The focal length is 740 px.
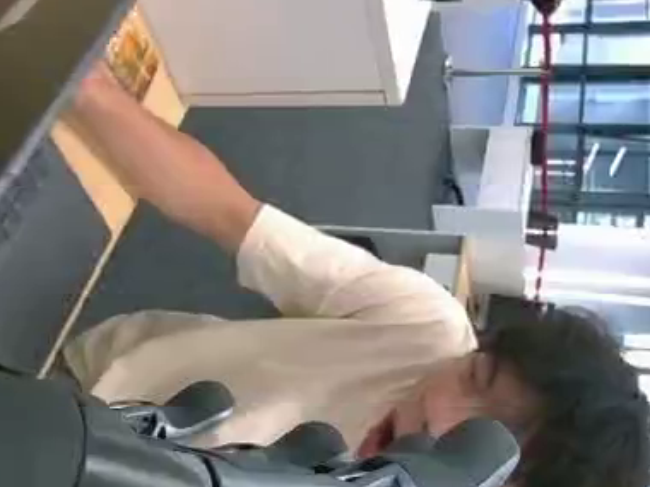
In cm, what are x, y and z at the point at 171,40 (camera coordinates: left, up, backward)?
(15.8, 21.0, -76.2)

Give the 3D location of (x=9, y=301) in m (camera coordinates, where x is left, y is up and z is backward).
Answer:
(0.264, -0.049, -0.614)

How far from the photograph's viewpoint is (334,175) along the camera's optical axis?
11.805 feet

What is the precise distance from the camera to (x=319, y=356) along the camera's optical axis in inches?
29.39

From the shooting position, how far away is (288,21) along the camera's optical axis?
0.71m

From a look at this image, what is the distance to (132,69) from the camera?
74.2cm

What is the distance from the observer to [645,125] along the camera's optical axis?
5.42 meters

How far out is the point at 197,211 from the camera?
764 mm

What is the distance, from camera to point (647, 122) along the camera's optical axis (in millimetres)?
5417

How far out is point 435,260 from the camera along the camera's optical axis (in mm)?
3207

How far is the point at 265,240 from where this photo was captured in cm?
78.7
